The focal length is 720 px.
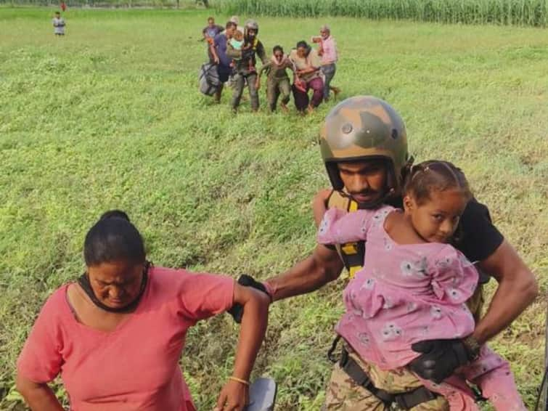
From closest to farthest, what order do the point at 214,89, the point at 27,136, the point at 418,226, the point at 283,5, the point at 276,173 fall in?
the point at 418,226 < the point at 276,173 < the point at 27,136 < the point at 214,89 < the point at 283,5

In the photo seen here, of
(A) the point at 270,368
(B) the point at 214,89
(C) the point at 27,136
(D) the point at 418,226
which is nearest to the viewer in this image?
(D) the point at 418,226

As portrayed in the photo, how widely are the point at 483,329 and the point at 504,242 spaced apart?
0.86 feet

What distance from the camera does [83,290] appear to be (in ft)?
7.58

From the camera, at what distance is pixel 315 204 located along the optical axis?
2545 mm

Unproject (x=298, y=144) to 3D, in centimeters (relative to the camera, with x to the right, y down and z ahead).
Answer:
(30, -75, 880)

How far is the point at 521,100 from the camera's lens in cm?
1018

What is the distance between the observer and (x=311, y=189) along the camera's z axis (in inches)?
271

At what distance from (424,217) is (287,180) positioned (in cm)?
512

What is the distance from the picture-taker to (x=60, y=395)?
4.23 m

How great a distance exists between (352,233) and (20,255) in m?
4.29

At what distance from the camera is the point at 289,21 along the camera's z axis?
31.6m

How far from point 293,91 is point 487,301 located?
279 inches

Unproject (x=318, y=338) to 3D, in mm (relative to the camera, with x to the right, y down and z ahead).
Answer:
(267, 798, 4328)

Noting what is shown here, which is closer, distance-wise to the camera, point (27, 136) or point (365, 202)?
point (365, 202)

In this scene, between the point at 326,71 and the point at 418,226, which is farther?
the point at 326,71

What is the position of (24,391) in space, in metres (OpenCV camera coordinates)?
(-0.82, 0.61, 2.36)

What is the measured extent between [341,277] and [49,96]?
8466mm

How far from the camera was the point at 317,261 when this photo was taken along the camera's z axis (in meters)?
2.59

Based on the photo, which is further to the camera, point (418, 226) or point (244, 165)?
point (244, 165)

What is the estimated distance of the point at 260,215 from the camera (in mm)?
6312

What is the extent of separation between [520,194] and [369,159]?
4369 millimetres

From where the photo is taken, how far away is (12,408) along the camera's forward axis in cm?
421
